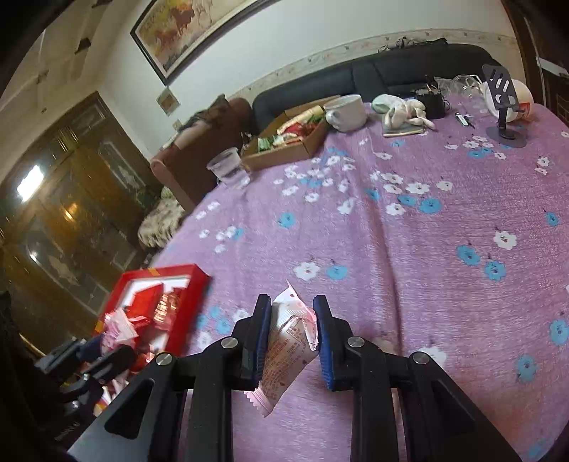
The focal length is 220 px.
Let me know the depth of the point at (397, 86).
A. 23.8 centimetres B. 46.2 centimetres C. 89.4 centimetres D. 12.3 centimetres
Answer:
C
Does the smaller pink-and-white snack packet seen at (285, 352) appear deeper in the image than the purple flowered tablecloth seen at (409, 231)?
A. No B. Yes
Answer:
A
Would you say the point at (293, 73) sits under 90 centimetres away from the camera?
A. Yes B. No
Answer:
B
